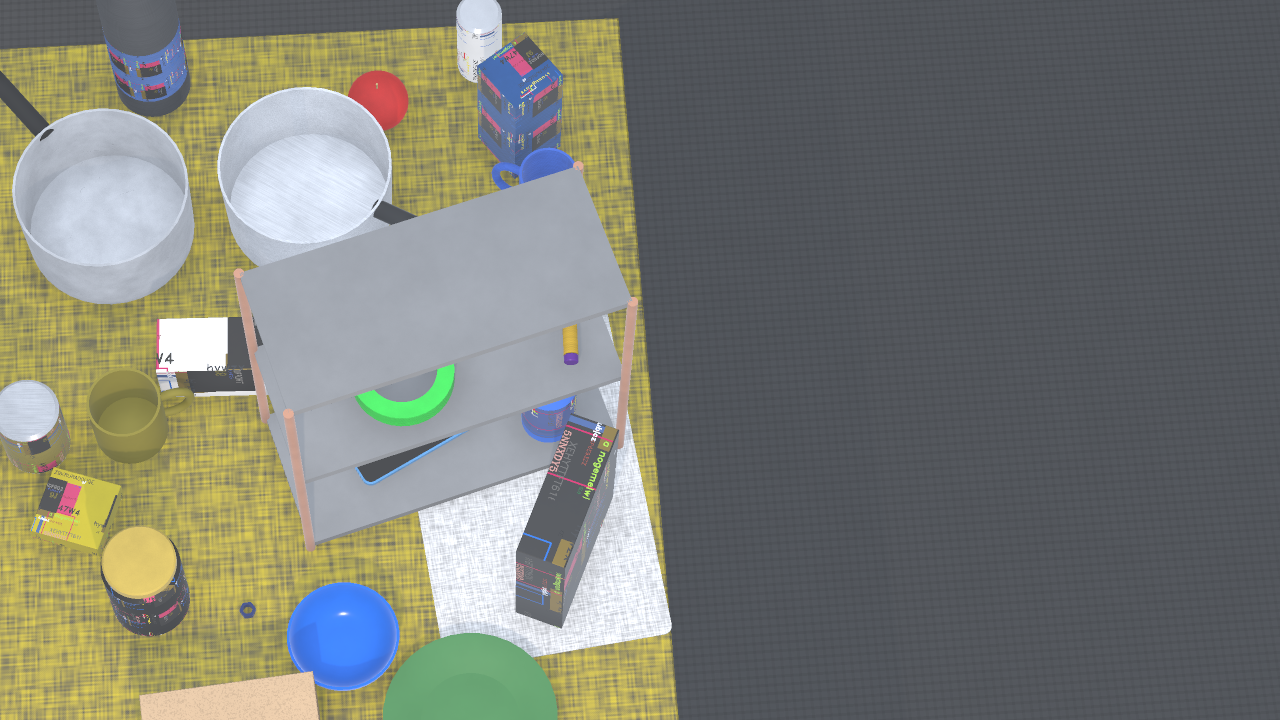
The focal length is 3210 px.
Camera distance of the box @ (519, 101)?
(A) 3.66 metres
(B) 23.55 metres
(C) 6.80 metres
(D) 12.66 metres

(A)

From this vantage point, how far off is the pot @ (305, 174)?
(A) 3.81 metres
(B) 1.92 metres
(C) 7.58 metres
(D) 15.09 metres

(A)

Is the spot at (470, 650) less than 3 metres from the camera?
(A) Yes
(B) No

(B)

